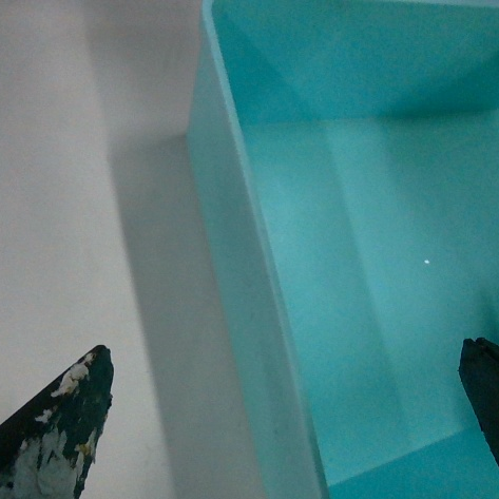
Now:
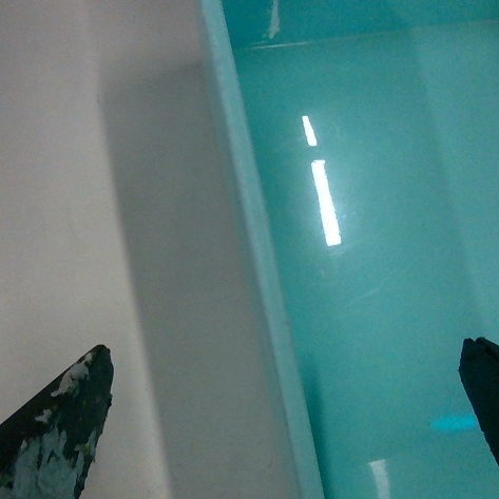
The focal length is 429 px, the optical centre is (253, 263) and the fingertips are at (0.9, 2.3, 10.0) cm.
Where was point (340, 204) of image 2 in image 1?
[282, 236]
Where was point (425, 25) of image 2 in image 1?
[332, 118]
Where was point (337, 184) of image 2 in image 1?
[280, 223]
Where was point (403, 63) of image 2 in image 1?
[319, 143]
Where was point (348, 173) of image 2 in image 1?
[286, 215]
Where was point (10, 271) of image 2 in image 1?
[39, 285]
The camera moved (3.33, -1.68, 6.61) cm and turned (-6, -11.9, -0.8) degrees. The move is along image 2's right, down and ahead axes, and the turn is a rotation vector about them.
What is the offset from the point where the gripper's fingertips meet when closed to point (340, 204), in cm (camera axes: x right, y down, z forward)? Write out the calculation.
Same point in image 1: (282, 236)
Lens distortion: small
Without the rotation = (282, 236) rotated by (6, 11.9, 0.8) degrees = (376, 189)
Disparity in x = 376 - 340 = 36 px
Pixels from centre = 376 - 253 = 123 px
Depth = (focal length * move right - pixels from centre * move ahead) / disparity = (429 * 3.33 - 123 * 6.61) / 36 = (1428.57 - 813.03) / 36 = 615.54 / 36 = 17.1 cm
Right of the camera = (x - centre x) * depth / focal length = (340 - 253) * 17.1 / 429 = 3.5 cm
Down from the camera = (y - centre y) * depth / focal length = (204 - 263) * 17.1 / 429 = -2.4 cm
From the fingertips = (right, down, depth) - fingertips = (3.5, -2.4, 17.1) - (0.9, 2.3, 10.0) = (2.6, -4.7, 7.1) cm
If I closed now, would that point be between the fingertips? no
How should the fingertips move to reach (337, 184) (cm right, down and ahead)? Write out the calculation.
Same point in image 1: (280, 223)
Lens distortion: small
Without the rotation = (280, 223) rotated by (6, 11.9, 0.8) degrees = (374, 176)
Disparity in x = 374 - 337 = 37 px
Pixels from centre = 374 - 253 = 121 px
Depth = (focal length * move right - pixels from centre * move ahead) / disparity = (429 * 3.33 - 121 * 6.61) / 37 = (1428.57 - 799.81) / 37 = 628.76 / 37 = 17.0 cm
Right of the camera = (x - centre x) * depth / focal length = (337 - 253) * 17.0 / 429 = 3.3 cm
Down from the camera = (y - centre y) * depth / focal length = (184 - 263) * 17.0 / 429 = -3.1 cm
From the fingertips = (right, down, depth) - fingertips = (3.3, -3.1, 17.0) - (0.9, 2.3, 10.0) = (2.4, -5.4, 7.0) cm
If I closed now, would that point be between the fingertips? no
